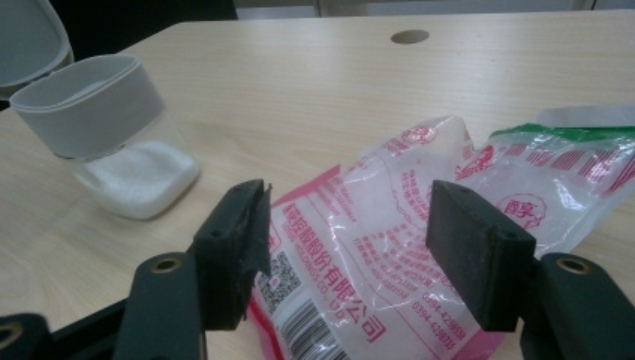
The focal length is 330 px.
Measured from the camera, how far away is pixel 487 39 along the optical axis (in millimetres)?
384

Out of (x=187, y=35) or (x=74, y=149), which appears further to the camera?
(x=187, y=35)

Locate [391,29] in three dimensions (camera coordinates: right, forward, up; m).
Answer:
(0.106, 0.462, 0.215)

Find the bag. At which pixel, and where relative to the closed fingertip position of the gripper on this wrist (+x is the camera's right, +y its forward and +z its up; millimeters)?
(390, 225), offset (26, 42, -15)

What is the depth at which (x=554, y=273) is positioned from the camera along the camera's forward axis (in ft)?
0.203

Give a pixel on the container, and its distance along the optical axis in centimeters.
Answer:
[113,113], 20.5 centimeters

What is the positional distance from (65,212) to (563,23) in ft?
1.851

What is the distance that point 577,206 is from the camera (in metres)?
0.127

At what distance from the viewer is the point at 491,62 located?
343mm

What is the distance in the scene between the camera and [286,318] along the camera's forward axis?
0.438 ft

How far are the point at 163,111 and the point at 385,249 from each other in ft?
0.638

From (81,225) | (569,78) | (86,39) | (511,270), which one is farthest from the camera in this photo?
(86,39)

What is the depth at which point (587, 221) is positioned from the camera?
0.124m

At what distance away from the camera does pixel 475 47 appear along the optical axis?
1.235 feet

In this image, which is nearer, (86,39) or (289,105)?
(289,105)

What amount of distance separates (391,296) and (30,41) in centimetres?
29.3

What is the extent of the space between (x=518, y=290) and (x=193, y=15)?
1.423 m

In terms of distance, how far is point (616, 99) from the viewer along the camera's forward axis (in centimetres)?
26.2

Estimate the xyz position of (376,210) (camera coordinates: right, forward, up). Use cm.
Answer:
(2.9, 15.8, -1.5)
